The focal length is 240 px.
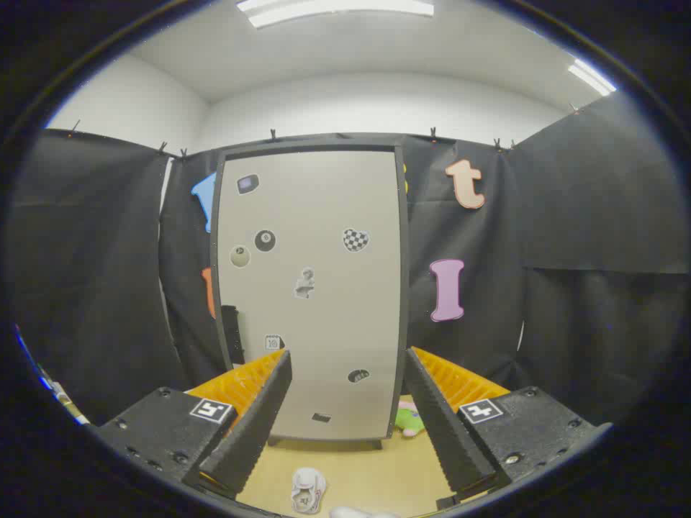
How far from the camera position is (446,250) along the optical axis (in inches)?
45.65

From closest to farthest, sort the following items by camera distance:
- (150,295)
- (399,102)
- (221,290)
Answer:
1. (221,290)
2. (150,295)
3. (399,102)

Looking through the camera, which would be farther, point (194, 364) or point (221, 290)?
point (194, 364)

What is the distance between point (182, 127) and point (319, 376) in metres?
1.91

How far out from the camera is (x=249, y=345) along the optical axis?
0.41 meters

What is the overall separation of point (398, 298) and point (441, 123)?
1481 millimetres

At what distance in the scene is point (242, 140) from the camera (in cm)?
126.2

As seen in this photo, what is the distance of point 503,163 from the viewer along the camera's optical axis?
45.68 inches

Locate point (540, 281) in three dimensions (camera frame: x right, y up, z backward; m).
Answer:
(1.063, -0.126, -0.952)

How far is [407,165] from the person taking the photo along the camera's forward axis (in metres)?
1.19

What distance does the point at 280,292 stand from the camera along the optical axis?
0.41m

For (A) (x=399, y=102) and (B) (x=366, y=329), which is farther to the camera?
(A) (x=399, y=102)

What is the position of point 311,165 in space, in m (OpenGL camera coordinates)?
(-0.063, 0.200, -0.406)

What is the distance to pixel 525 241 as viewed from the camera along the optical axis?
1.08 metres

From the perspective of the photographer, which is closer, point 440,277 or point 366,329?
point 366,329

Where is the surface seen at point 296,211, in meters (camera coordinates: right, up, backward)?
(-0.088, 0.098, -0.411)

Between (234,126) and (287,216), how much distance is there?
1.49m

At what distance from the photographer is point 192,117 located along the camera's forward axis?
47.07 inches

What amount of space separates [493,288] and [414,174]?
2.764 ft

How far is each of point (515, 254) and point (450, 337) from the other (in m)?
0.67

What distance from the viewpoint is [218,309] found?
1.338 ft

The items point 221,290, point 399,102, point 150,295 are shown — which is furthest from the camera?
point 399,102

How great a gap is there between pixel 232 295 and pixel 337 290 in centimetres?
20.3
